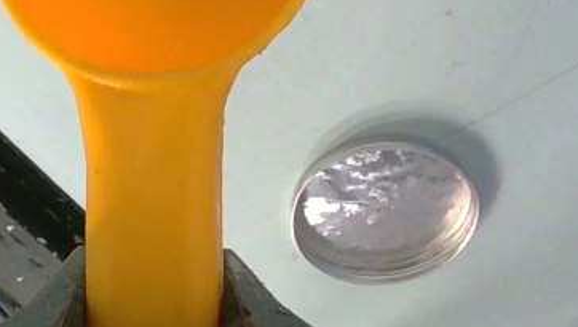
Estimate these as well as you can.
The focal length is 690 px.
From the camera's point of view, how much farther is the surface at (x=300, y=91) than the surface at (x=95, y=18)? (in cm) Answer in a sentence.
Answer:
Subtracting the depth of the surface at (x=95, y=18) from that of the surface at (x=300, y=91) gives 20.6 cm.
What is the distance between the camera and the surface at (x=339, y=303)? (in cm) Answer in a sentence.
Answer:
The surface at (x=339, y=303) sits 39.2 cm from the camera.
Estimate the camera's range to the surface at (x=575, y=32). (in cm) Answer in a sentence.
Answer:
The z-distance from the camera to the surface at (x=575, y=32) is 30.1 cm.
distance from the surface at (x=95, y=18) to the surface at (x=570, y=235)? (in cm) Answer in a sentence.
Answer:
From the surface at (x=95, y=18) to the surface at (x=570, y=235) it is 31.9 cm.
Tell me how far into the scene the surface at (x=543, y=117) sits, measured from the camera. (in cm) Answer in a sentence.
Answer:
The z-distance from the camera to the surface at (x=543, y=117) is 32.6 cm.
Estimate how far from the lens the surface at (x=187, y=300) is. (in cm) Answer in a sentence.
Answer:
In camera coordinates, the surface at (x=187, y=300) has a depth of 10.8 cm.
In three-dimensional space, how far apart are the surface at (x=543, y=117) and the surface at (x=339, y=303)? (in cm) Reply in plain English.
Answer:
Straight-line distance, the surface at (x=543, y=117) to the surface at (x=339, y=303): 14.4 cm.
